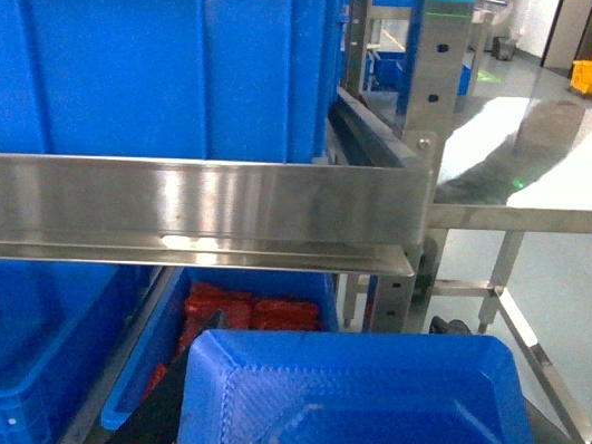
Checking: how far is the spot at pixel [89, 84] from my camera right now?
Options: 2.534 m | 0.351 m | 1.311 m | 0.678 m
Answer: 0.351 m
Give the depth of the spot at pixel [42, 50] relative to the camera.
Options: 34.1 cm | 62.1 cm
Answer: 34.1 cm
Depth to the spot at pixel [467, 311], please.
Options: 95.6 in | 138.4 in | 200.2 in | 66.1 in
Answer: 66.1 in
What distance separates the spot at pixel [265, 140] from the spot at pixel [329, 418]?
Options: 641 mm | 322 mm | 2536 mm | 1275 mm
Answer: 322 mm
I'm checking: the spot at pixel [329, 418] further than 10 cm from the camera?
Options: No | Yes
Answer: No
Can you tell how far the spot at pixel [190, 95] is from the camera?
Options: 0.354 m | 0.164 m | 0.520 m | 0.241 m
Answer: 0.354 m
